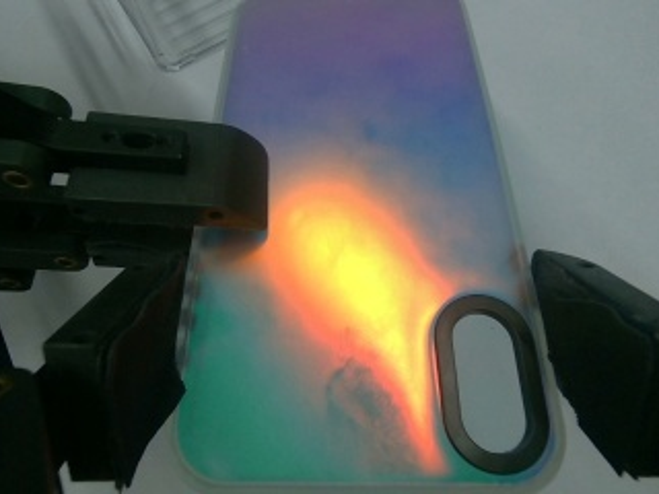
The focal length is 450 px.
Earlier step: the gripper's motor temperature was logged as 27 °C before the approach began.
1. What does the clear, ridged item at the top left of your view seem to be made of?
Clear plastic
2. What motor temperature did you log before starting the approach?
27 °C
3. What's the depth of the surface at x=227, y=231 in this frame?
8.9 cm
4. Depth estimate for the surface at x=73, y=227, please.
10.4 cm
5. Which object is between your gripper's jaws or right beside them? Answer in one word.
Case
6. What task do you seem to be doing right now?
I seem to be positioning my gripper around a colourful phone case to grasp it.
